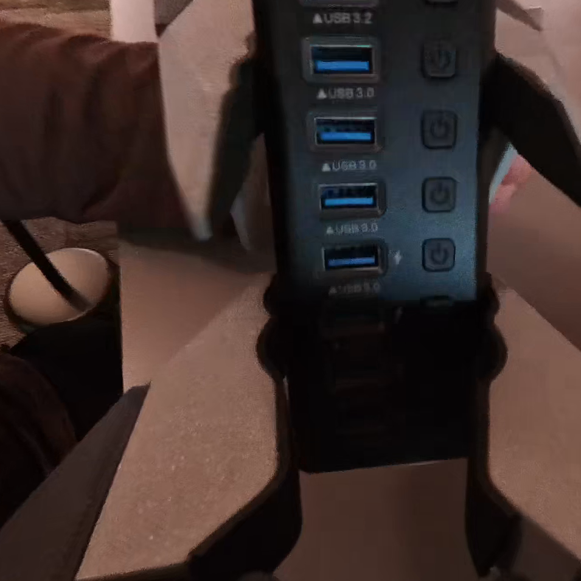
1. Distance from camera to the spot at (380, 67): does it exceed 23 centimeters?
no
2. Distance from camera to the spot at (564, 520): does it exceed 10 centimeters?
no
3. Distance from camera to the spot at (319, 533): does it exceed 10 centimeters?
yes
4. Distance from camera to the spot at (280, 384): does it exceed 22 centimeters?
no
5. Distance from camera to the spot at (93, 109): does it exceed 40 centimeters?
no
6. Distance from camera to the spot at (434, 440): does it exceed 6 centimeters?
yes
7. Tell me if the spot at (351, 64) is beyond 5 centimeters from the camera.
yes
8. What is the distance between the spot at (319, 533) and the spot at (380, 67), measured point to point?
16.4 centimeters
